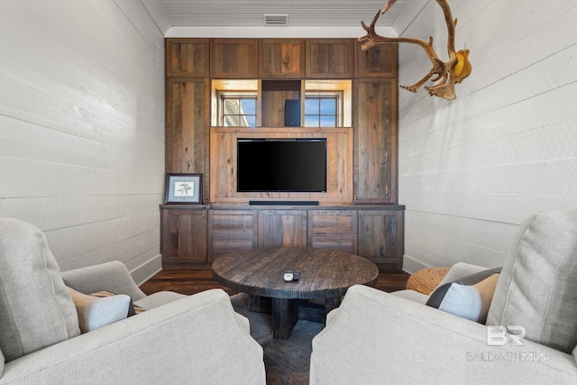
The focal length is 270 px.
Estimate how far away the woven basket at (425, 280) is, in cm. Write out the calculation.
Edges: (405, 288), (449, 268)
Physical size ≈ 33.4 cm
Size in the image = √((449 - 405)² + (288 - 268)²) = 48 px
Depth = focal length · physical size / size in the image = 270 · 33.4 / 48 = 187.9 cm
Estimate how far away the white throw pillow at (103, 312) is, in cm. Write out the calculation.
Edges: (73, 302), (132, 302)
Physical size ≈ 17.1 cm
Size in the image = 132 - 73 = 59 px
Depth = focal length · physical size / size in the image = 270 · 17.1 / 59 = 78.3 cm
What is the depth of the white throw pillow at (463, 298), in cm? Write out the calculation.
Edges: (430, 294), (488, 313)
Physical size ≈ 18.4 cm
Size in the image = √((488 - 430)² + (313 - 294)²) = 61 px
Depth = focal length · physical size / size in the image = 270 · 18.4 / 61 = 81.4 cm
